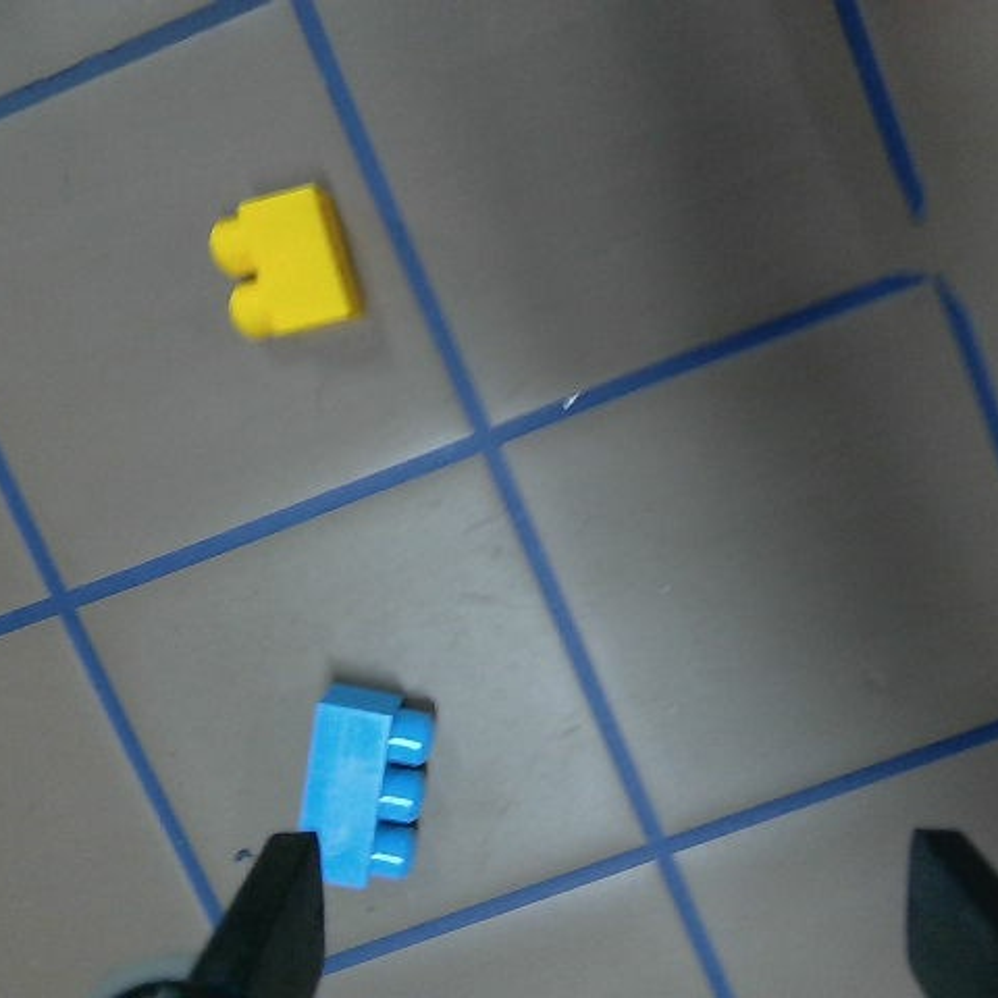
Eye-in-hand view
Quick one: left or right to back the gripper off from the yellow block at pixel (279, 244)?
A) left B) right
B
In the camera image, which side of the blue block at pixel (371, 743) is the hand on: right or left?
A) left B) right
B
